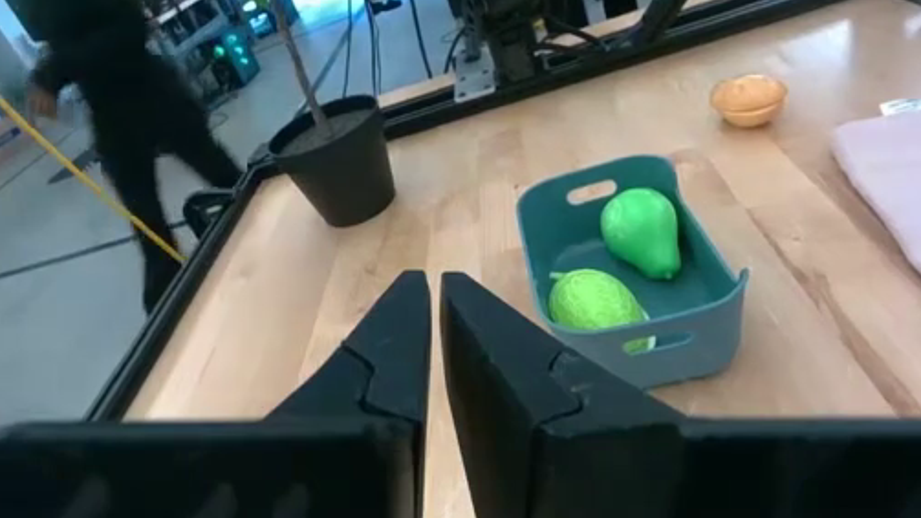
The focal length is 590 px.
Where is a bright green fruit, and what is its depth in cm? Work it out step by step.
Pixel: (638, 222)
Edge pixels: (640, 189), (640, 269)
Size in the image = 269 - 189 = 80 px
Physical size ≈ 5.2 cm
Depth = focal length * physical size / size in the image = 590 * 5.2 / 80 = 38.4 cm
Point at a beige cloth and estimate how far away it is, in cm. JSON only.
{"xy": [898, 151], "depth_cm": 37.9}
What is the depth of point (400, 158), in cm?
70.5
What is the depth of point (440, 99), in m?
0.778
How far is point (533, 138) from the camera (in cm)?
62.1
